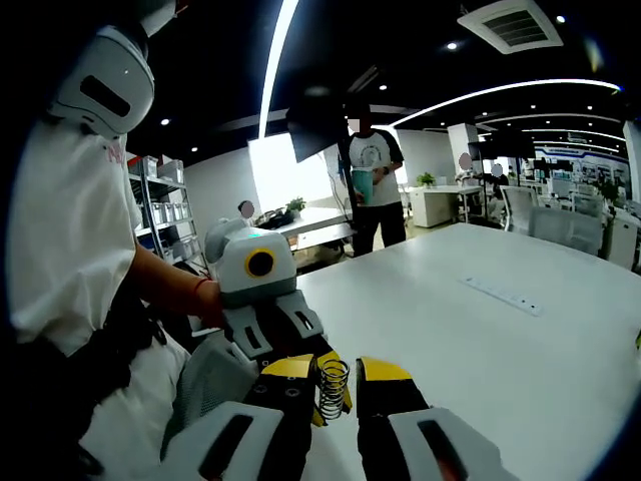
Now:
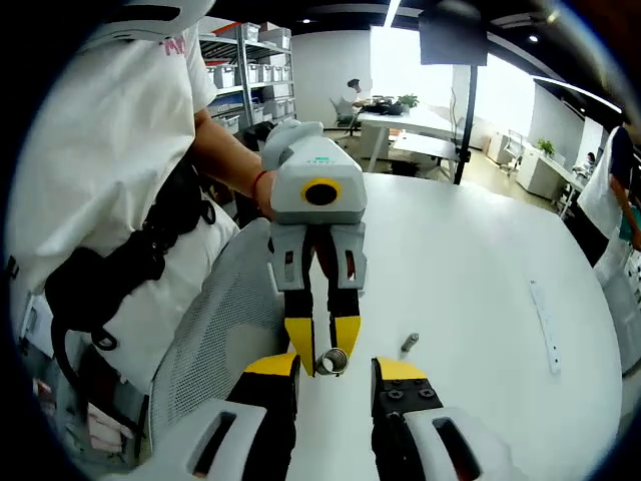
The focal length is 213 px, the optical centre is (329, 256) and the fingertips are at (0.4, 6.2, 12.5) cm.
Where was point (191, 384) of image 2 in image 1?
out of view
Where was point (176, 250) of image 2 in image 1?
[138, 362]
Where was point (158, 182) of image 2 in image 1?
[112, 288]
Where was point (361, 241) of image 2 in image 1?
[304, 301]
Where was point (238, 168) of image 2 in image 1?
[177, 286]
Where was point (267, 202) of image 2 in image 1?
[216, 296]
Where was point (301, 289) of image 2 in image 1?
[271, 350]
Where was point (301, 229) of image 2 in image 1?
[251, 309]
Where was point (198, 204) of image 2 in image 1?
[148, 323]
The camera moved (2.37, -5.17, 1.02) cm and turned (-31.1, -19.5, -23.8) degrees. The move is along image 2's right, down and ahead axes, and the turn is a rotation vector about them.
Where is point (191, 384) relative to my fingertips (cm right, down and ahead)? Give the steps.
In image 1: out of view, so can't triangulate
Depth by eye ≈ 19.5 cm
Right of the camera ≈ -17.8 cm
Down from the camera ≈ 16.5 cm
Offset = (right, down, depth) - fingertips = (-17.8, 16.5, 19.5) - (0.4, 6.2, 12.5) = (-18.2, 10.3, 7.0) cm
Between the fingers? no
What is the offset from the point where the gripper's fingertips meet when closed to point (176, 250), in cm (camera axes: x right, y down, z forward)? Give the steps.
In image 1: (138, 362)
Lens distortion: too large to triangulate
Depth by eye ≈ 18.6 cm
Right of the camera ≈ -16.5 cm
Down from the camera ≈ -0.7 cm
Offset = (right, down, depth) - fingertips = (-16.5, -0.7, 18.6) - (0.4, 6.2, 12.5) = (-16.9, -6.9, 6.1) cm
Between the fingers? no
